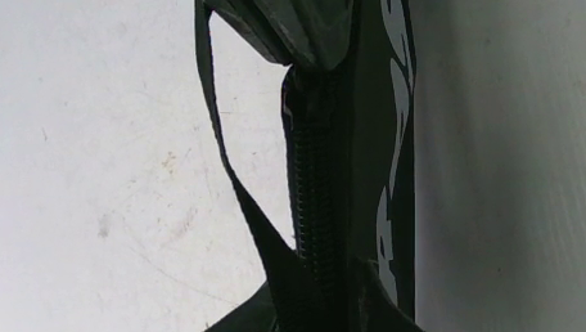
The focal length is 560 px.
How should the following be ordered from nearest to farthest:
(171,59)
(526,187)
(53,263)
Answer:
1. (526,187)
2. (171,59)
3. (53,263)

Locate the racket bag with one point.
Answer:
[390,184]

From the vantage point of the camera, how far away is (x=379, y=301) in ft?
0.343

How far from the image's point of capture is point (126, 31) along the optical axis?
0.433 metres

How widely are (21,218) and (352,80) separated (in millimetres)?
493

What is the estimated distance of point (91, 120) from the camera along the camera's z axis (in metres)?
0.465

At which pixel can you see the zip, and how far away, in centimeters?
(311, 184), 11.7 centimeters

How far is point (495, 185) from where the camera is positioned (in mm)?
279

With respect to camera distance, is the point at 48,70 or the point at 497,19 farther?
the point at 48,70

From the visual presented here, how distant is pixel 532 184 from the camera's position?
0.878 ft

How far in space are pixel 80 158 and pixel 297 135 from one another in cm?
40.0

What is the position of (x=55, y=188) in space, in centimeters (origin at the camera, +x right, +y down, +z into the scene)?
(-20.3, 2.0, 50.2)

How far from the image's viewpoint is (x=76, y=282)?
49.6 cm

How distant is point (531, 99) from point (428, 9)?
0.239 ft

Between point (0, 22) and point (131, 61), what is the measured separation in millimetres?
175

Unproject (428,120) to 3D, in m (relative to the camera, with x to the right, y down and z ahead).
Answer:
(0.074, -0.025, 0.297)

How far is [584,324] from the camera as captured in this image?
0.256 m

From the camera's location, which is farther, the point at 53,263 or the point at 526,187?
the point at 53,263

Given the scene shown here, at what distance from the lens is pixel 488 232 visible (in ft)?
0.925
